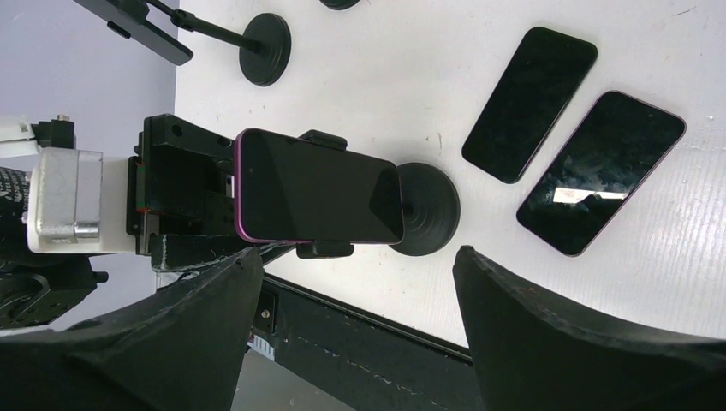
Does pixel (163, 324) fall at a range of less than 6cm from the camera?
=> nope
what's the real distance pixel (503, 328) to pixel (592, 361)
Give it in cm.
=> 3.8cm
How far is pixel (61, 80) from me, looking through this camera? Give it in cm.
=> 65.6cm
So how far is pixel (335, 96) from pixel (61, 80)? Give it in cm.
=> 52.5cm
Need depth of pixel (503, 328) from the camera. Give it in cm.
=> 9.9cm
Say the depth of pixel (645, 288). Give it in cm.
=> 32.1cm
Could you check if pixel (428, 20) is closer to the camera than 81cm?
=> yep
